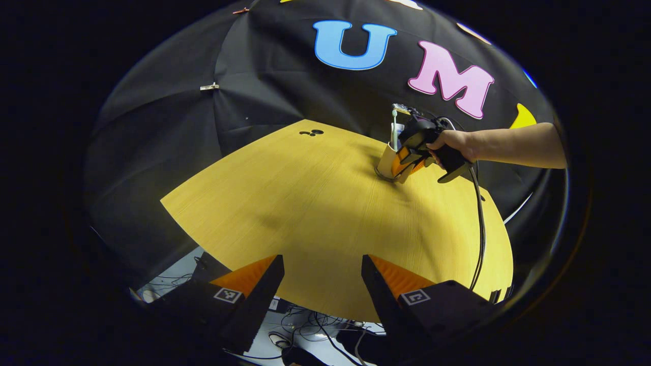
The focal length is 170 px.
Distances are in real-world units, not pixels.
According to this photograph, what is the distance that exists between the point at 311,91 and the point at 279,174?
486 millimetres

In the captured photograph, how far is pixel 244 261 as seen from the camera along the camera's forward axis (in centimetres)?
21.3

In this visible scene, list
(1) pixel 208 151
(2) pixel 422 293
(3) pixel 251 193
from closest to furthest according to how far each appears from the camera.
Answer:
(2) pixel 422 293 < (3) pixel 251 193 < (1) pixel 208 151

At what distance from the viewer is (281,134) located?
0.592 metres

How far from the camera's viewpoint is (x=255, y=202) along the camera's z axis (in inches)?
12.27

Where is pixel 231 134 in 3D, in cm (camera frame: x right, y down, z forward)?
(-43.4, -27.2, 63.2)

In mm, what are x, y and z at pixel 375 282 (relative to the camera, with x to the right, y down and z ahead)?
(39, 85, 102)

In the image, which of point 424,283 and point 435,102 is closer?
point 424,283

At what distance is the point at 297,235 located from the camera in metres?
0.275

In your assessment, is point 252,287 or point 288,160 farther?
point 288,160

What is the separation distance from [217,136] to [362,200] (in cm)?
68.4

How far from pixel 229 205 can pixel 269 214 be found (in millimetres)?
89

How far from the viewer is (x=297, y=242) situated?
26.4 cm

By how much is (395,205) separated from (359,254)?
0.193m

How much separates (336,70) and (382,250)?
70.3 centimetres

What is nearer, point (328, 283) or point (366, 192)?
point (328, 283)

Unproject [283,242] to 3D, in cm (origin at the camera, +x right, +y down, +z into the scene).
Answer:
(-7.2, 10.8, 25.9)

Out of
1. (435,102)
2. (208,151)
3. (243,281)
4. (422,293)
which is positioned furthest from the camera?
(208,151)

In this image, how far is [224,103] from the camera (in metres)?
0.528

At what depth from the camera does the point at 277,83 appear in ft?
1.870

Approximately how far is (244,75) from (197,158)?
18.59 inches

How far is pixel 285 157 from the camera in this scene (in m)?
0.463

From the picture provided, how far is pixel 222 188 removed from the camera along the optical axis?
31.9 centimetres
